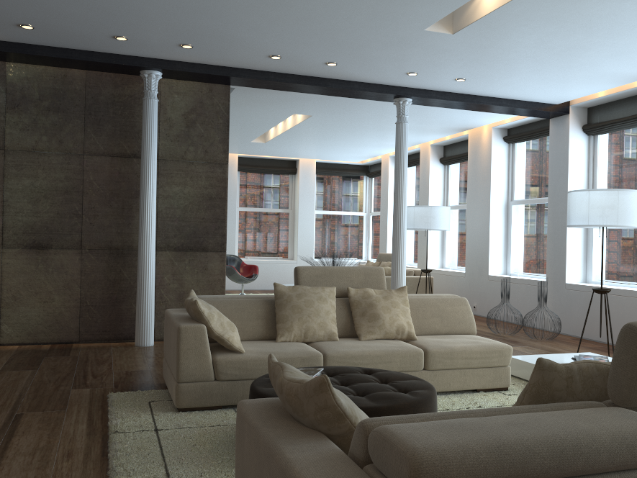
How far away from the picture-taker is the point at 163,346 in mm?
6761

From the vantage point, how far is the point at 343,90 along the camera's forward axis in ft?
24.1

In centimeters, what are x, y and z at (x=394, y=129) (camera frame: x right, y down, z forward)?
(124, -179, 1038)

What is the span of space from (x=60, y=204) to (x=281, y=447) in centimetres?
572

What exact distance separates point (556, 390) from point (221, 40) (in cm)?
493

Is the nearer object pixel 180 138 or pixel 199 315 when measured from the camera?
pixel 199 315

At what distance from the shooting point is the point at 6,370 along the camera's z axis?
5.44 metres

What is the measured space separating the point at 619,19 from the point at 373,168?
33.3 feet

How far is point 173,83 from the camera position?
7.12m

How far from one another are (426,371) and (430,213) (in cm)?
526

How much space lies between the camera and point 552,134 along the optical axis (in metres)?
8.60

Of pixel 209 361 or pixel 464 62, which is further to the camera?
pixel 464 62

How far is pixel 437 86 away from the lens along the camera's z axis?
744 centimetres

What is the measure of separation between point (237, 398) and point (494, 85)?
16.1 feet

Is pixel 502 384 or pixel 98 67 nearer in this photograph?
pixel 502 384

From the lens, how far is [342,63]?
21.7ft

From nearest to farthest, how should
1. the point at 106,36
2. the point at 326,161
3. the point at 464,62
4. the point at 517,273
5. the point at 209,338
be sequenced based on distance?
1. the point at 209,338
2. the point at 106,36
3. the point at 464,62
4. the point at 517,273
5. the point at 326,161

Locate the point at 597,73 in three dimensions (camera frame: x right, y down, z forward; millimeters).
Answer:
(2944, -1754, 6676)

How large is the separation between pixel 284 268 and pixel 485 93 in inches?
306

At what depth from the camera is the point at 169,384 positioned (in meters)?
4.50

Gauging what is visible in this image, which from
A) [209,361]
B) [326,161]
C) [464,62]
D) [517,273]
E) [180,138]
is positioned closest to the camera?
[209,361]

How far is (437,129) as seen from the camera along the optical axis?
10327 millimetres

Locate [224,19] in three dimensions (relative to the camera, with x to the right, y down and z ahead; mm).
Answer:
(-787, -1846, 5401)
